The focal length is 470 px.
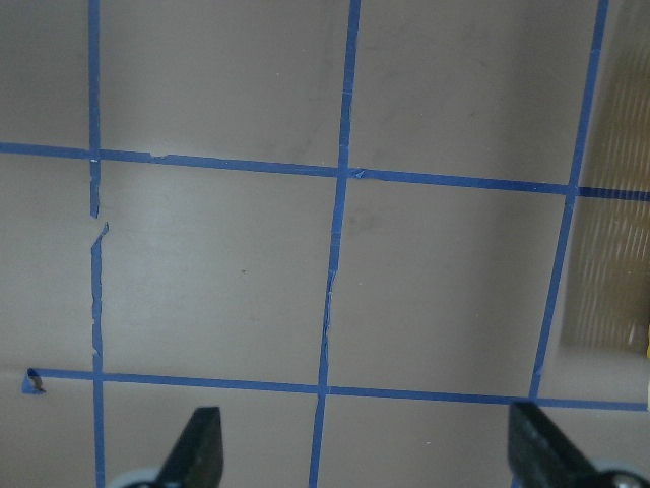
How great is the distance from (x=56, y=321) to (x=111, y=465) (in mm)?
179

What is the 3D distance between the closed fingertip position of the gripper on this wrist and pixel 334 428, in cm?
40.4

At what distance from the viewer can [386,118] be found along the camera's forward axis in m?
0.46

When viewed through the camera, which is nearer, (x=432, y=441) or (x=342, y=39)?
(x=342, y=39)

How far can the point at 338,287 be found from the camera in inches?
19.66

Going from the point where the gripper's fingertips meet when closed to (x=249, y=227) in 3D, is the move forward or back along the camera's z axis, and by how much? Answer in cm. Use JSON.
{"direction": "forward", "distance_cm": 32.3}

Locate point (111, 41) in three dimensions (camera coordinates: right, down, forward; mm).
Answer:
(-203, -190, 442)

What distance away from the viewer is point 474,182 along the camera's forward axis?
0.48 m

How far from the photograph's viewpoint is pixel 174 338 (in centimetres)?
50.6

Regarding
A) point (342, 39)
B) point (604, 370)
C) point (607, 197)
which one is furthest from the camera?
point (604, 370)

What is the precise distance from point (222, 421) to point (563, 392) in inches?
15.14

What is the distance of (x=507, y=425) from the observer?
21.23 inches

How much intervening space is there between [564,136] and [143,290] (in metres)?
0.46

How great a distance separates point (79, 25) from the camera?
0.44 m

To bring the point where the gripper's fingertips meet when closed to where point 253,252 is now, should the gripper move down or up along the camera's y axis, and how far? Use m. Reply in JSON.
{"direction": "up", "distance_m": 0.049}

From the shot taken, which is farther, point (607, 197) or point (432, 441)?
point (432, 441)

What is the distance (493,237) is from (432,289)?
0.272 feet

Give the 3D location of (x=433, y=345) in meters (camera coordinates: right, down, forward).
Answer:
(0.116, 0.110, 0.516)

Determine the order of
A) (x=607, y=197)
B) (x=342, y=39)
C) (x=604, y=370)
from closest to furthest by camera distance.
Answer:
(x=342, y=39)
(x=607, y=197)
(x=604, y=370)

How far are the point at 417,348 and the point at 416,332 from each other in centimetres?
1.8

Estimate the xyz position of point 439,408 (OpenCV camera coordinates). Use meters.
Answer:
(0.126, 0.185, 0.532)

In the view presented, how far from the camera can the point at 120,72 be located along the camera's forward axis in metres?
0.45

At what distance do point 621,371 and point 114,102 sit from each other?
23.97 inches

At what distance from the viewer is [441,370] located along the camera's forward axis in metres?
0.52

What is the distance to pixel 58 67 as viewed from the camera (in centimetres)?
44.6

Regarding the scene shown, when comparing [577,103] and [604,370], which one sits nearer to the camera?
[577,103]

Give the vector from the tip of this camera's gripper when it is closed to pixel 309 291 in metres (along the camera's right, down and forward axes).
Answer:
(-0.031, -0.008, 0.339)
